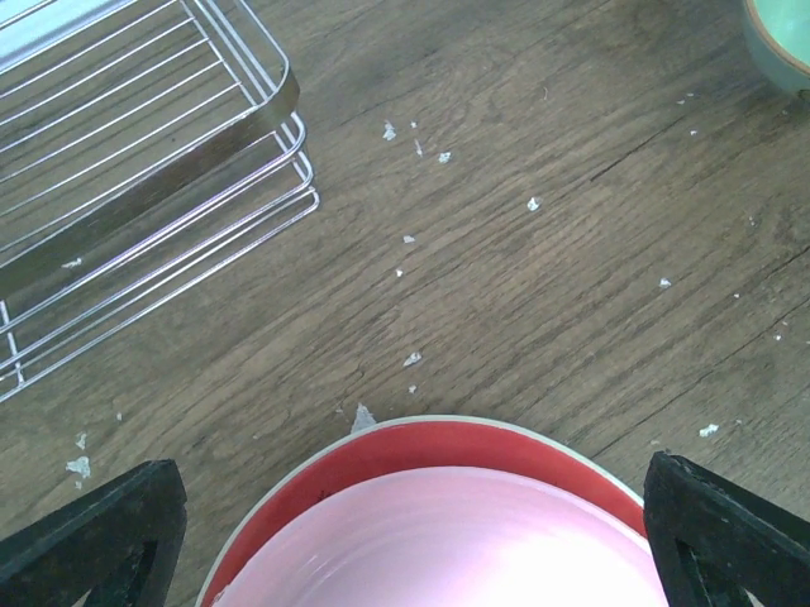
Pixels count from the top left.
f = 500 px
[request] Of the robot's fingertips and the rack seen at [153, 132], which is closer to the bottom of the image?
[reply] the robot's fingertips
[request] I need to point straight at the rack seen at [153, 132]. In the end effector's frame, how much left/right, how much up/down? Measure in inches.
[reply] left by 7.7 in and up by 1.4 in
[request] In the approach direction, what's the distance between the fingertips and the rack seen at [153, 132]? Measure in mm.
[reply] approximately 321 mm
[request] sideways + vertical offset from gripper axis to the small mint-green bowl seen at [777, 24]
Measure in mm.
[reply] right by 200 mm and up by 99 mm
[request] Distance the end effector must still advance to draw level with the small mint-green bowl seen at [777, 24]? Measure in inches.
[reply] approximately 9.3 in
